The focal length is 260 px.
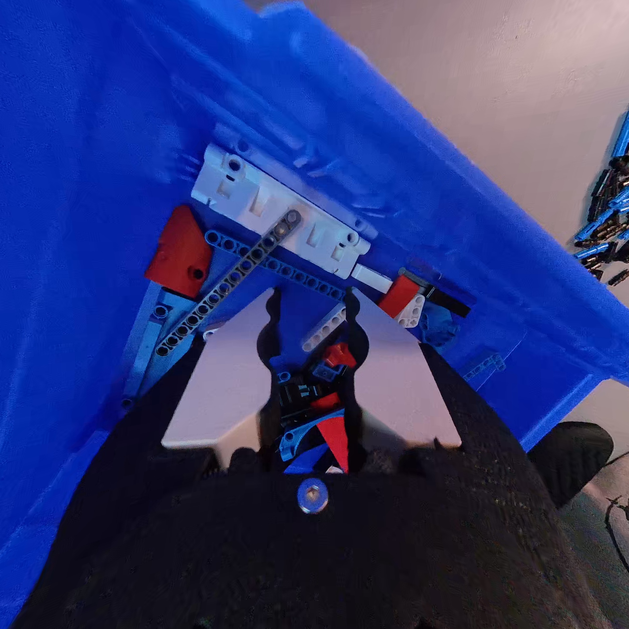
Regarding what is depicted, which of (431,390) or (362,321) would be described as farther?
(362,321)

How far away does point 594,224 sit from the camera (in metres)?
0.181

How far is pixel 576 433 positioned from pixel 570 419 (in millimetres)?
15

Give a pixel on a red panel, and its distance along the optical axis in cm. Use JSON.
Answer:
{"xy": [180, 252], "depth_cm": 12.4}

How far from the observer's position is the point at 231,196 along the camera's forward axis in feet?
0.404

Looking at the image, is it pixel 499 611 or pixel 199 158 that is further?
pixel 199 158

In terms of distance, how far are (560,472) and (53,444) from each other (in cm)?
44.9

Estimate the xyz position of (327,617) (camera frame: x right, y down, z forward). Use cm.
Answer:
(0.2, 4.3, 3.7)

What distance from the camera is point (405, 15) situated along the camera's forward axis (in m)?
0.117

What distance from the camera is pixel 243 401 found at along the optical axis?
0.073 m

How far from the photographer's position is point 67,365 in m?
0.094

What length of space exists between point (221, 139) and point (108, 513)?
4.83 inches

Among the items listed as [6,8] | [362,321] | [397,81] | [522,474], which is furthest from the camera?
[397,81]

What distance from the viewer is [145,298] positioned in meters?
0.136

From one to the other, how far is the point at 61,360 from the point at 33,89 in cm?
7.9

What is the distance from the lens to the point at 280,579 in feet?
0.133

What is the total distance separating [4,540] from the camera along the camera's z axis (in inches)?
4.37

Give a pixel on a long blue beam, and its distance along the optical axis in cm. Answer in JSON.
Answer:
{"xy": [272, 262], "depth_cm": 14.1}

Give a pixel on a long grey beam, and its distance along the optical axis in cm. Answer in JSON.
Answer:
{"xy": [228, 282], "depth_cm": 13.4}

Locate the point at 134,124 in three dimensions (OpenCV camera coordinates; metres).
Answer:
(-0.046, -0.049, 0.068)

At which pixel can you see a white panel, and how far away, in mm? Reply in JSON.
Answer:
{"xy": [279, 214], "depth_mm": 132}
